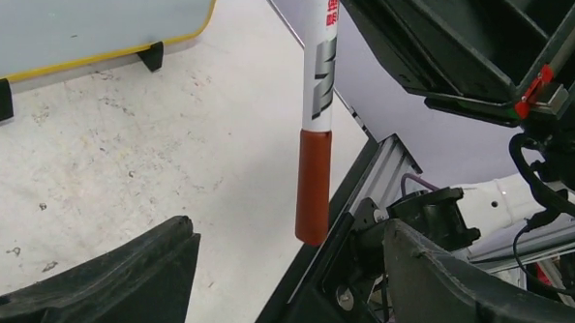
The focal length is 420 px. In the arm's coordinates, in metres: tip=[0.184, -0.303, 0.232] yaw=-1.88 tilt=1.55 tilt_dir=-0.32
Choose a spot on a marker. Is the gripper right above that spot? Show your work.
Marker: at (322, 148)
Going straight down, the gripper lands at: (287, 225)
Offset right in the image ~ -0.009 m (measured in the arm's xy plane; from this camera angle, the point appears right of the landing spot)
Offset up in the image ~ 0.015 m
Image right, in the arm's axes = (cos(yaw), sin(yaw)) = (cos(-1.88), sin(-1.88)) = (-0.304, -0.953)
Image up, in the arm's axes = (-sin(yaw), cos(yaw)) = (0.953, -0.304)
Move = offset right * image right + offset up * image up = -0.009 * (-0.304, -0.953) + 0.015 * (0.953, -0.304) = (0.017, 0.004) m
Goal = tip + move = (0.184, -0.303) + (0.017, 0.004) = (0.201, -0.299) m
Length of the move = sqrt(0.017**2 + 0.004**2) = 0.017 m
Lined up (within 0.02 m)? 0.017 < 0.02, so yes
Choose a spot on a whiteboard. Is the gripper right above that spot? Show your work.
Whiteboard: at (15, 11)
Going straight down, the gripper lands at: (287, 225)
Offset right in the image ~ -0.118 m
Offset up in the image ~ 0.175 m
Image right, in the arm's axes = (cos(yaw), sin(yaw)) = (cos(-1.88), sin(-1.88)) = (-0.304, -0.953)
Image up, in the arm's axes = (-sin(yaw), cos(yaw)) = (0.953, -0.304)
Move = offset right * image right + offset up * image up = -0.118 * (-0.304, -0.953) + 0.175 * (0.953, -0.304) = (0.203, 0.059) m
Goal = tip + move = (0.184, -0.303) + (0.203, 0.059) = (0.387, -0.244) m
Length of the move = sqrt(0.203**2 + 0.059**2) = 0.211 m
Lined up (within 0.02 m)? 0.211 >= 0.02, so no
